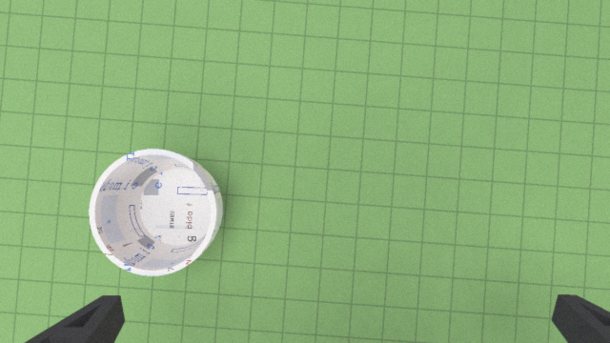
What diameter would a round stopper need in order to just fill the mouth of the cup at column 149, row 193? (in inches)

about 1.6 inches

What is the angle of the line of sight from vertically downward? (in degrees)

about 1°

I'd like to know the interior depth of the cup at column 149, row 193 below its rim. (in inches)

about 1.2 inches

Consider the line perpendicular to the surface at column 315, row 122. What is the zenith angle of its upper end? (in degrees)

about 0°

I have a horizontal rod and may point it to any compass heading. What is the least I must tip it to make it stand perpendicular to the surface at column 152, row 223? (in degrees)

about 90°

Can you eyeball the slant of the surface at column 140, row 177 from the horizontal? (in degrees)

about 77°

